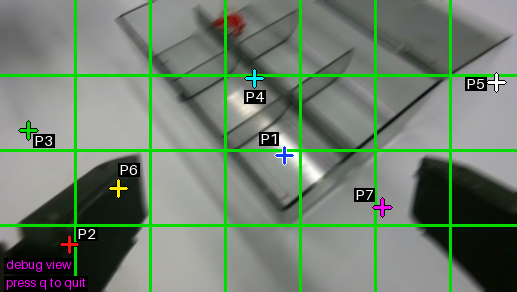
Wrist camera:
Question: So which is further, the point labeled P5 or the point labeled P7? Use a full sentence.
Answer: Between the point labeled P5 and the point labeled P7, the object deeper in the scene is the point labeled P5.

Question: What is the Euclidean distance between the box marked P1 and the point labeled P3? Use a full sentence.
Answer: The segment joining the box marked P1 and the point labeled P3 has a length of 19.5 cm.

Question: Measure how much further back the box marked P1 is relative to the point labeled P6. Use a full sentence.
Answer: The box marked P1 is farther from the camera than the point labeled P6 by 12.2 cm.

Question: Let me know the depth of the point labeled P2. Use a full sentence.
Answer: From the look of it, the point labeled P2 is 5.5 cm from the camera.

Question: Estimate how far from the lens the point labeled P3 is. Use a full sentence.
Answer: The z-distance from the camera to the point labeled P3 is 21.4 cm.

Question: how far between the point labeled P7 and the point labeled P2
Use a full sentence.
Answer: The estimated distance from the point labeled P2 to the point labeled P7 is 16.7 cm.

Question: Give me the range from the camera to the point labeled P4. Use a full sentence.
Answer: The point labeled P4 has a depth from the camera of 22.7 cm.

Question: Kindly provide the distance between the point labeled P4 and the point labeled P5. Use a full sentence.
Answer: The vector from the point labeled P4 to the point labeled P5 has a length of 18.4 cm.

